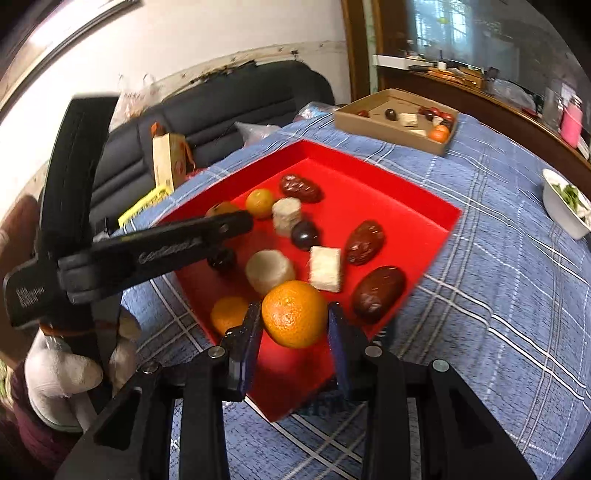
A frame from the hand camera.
**Question:** In a nearest-first ordering of the dark fruit located at (304,234) and the orange located at (294,309) by distance from the camera, would placing the orange located at (294,309) first be wrong or correct?
**Answer:** correct

**Question:** Does a band rising from the image's bottom edge touch the orange located at (294,309) before it touches the dark fruit located at (304,234)?
**Answer:** yes

**Question:** Suppose a leash fixed at the camera lets a toy go as far as the dark fruit located at (304,234) at most. Could the toy get to the orange located at (294,309)?
**Answer:** yes

